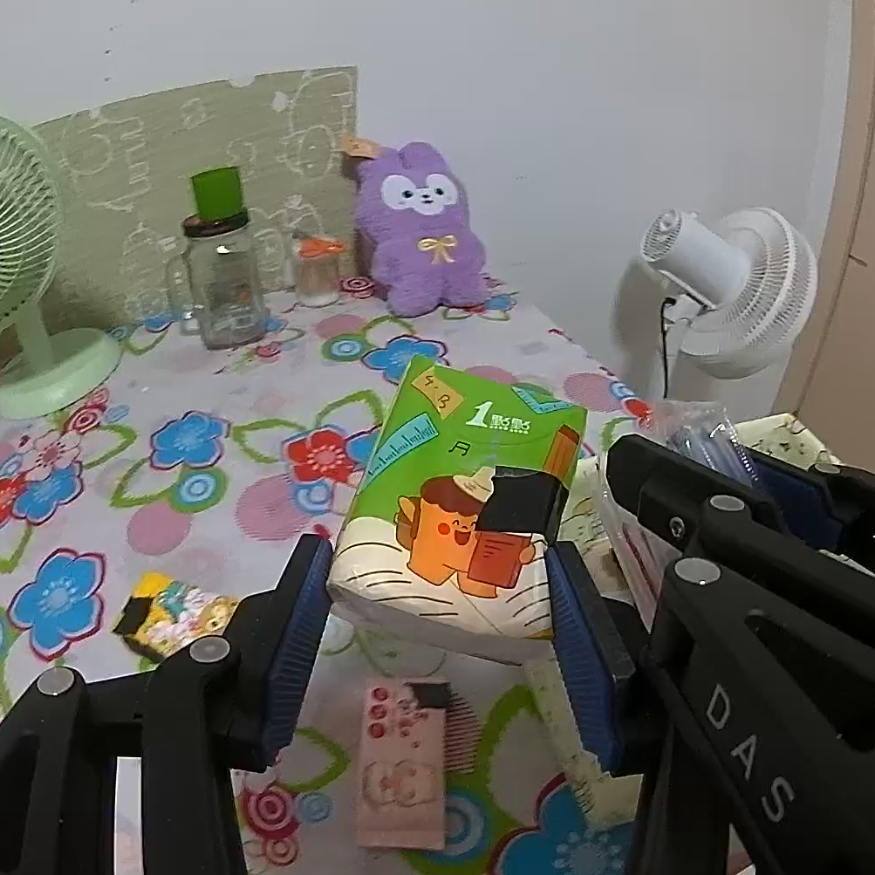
**Question:** If the pink pack at <406, 769> and the purple plush bunny swapped places, would the pink pack at <406, 769> look bigger to the camera afterward?
**Answer:** no

**Question:** If the arm must stay on the far side of the small yellow packet at <174, 616> from the pink pack at <406, 769>, which side of the small yellow packet at <174, 616> should it be on, right or left?
**Answer:** left

**Question:** If a list named the pink pack at <406, 769> as the compact one and the purple plush bunny as the bulky one, would the list contain an error?
**Answer:** no

**Question:** Would the purple plush bunny have a smaller row number than the pink pack at <406, 769> in an image array where row 0 is the top?
**Answer:** yes

**Question:** Which is less likely to get stuck when fed through a small hole, the purple plush bunny or the pink pack at <406, 769>?
**Answer:** the pink pack

